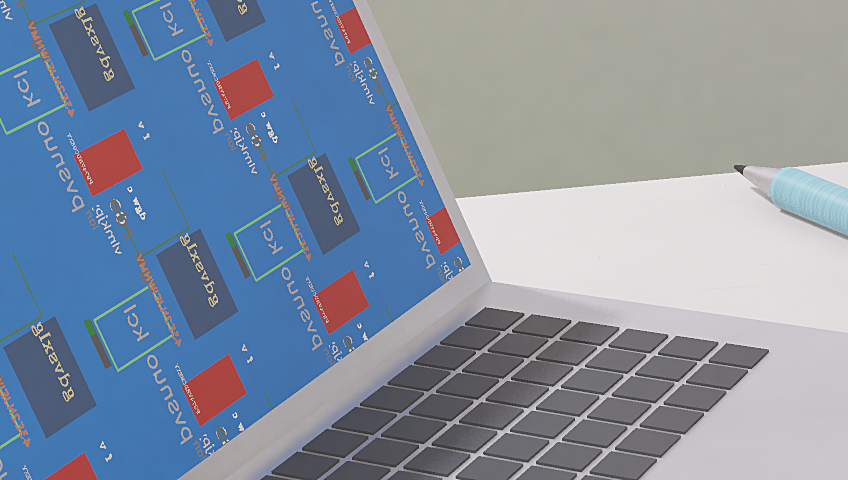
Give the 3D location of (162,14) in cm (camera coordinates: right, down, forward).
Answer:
(-8.8, -7.5, 90.7)

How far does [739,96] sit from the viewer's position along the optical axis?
3.449 meters

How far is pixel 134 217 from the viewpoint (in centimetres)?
86.8

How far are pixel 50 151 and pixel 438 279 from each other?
0.195 meters

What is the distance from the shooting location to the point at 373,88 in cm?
99.2

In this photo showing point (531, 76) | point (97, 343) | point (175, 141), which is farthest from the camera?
point (531, 76)

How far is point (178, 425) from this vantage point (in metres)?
0.857

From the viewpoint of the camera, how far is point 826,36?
11.076 ft

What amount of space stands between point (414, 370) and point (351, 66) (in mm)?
119

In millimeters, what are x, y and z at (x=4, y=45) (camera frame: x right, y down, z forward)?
(-130, -60, 841)

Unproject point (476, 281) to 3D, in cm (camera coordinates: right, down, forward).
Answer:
(2.0, 1.5, 101.1)

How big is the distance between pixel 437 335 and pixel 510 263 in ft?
0.340

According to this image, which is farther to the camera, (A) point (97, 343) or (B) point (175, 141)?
(B) point (175, 141)

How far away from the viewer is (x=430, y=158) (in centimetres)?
100.9

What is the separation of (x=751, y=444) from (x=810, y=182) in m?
0.238

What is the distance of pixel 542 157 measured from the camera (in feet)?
11.775

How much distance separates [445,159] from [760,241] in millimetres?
2578

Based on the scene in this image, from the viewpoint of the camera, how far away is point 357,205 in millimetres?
964

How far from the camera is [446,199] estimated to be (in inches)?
39.77

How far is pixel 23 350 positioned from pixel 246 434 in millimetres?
99

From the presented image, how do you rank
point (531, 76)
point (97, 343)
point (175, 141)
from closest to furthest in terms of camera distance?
point (97, 343) → point (175, 141) → point (531, 76)
